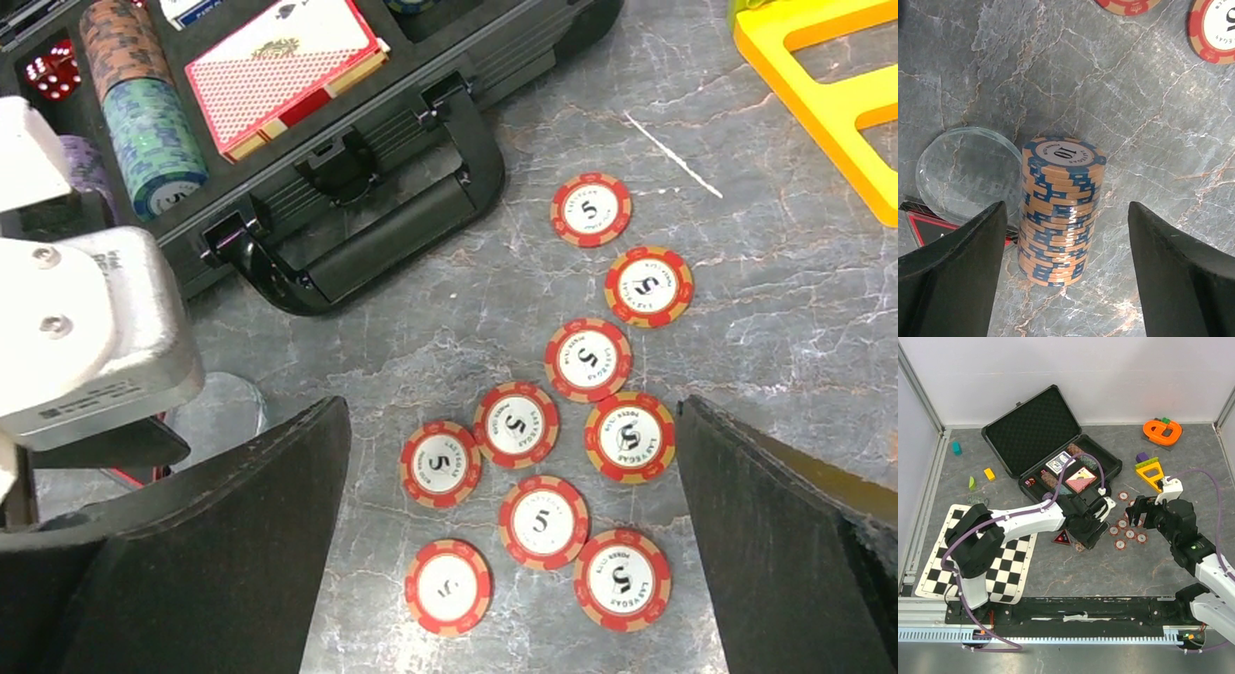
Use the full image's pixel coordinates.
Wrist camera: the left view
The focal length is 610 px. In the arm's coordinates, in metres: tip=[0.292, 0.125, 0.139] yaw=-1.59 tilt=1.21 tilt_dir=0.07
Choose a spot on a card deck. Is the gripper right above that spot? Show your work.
Card deck: at (284, 72)
Spot straight below the gripper: (581, 464)
Offset right in the image ≈ -0.125 m
Offset up in the image ≈ 0.178 m
Image right, in the arm's axes = (cos(yaw), sin(yaw)) = (cos(-1.59), sin(-1.59)) = (-0.019, -1.000)
Image up, in the arm's axes = (-sin(yaw), cos(yaw)) = (1.000, -0.019)
Move = offset right × image right + offset up × image up = -0.125 × (-0.019, -1.000) + 0.178 × (1.000, -0.019) = (0.180, 0.122) m
New position = tip + move = (0.292, 0.125) + (0.180, 0.122) = (0.472, 0.247) m
Length of the move = √(0.180² + 0.122²) = 0.217 m
Lined up (within 0.02 m)? 0.217 ≥ 0.02, so no
